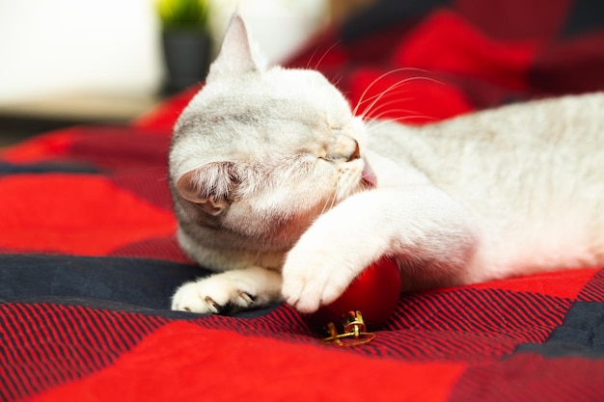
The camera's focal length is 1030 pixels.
The estimated width of the dark plant pot is 68 mm.
Out of the dark plant pot and the red christmas ball, closest to the camera is the red christmas ball.
